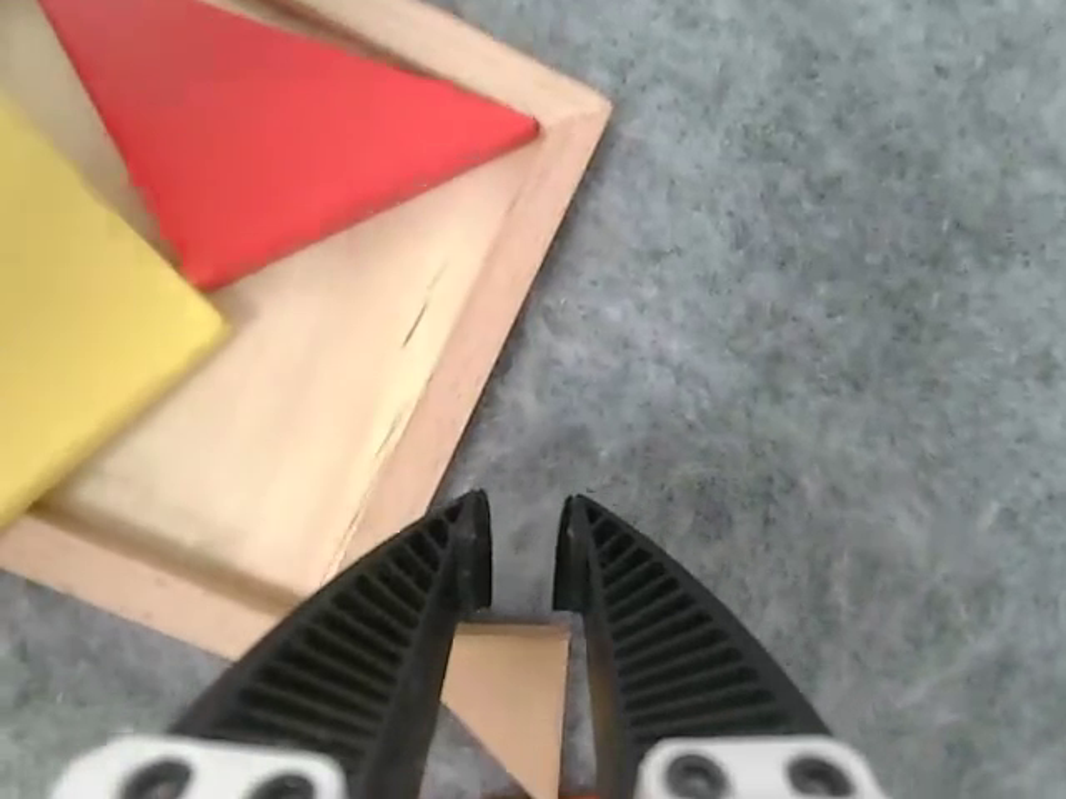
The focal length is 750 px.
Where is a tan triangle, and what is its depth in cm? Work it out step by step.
Location: (505, 681)
Edge pixels: (499, 762), (508, 624)
Span in pixels = sqrt((508 - 499)**2 + (762 - 624)**2) = 138 px
Real span ~ 2.7 cm
Distance = focal length * real span / span in pixels = 750 * 2.7 / 138 = 14.7 cm
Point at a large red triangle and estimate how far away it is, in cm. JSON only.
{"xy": [264, 137], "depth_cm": 13.5}
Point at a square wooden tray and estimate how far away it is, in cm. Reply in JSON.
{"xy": [308, 441], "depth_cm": 14.3}
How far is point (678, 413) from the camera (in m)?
0.152
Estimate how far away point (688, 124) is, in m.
0.154
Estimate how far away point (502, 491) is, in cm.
14.7
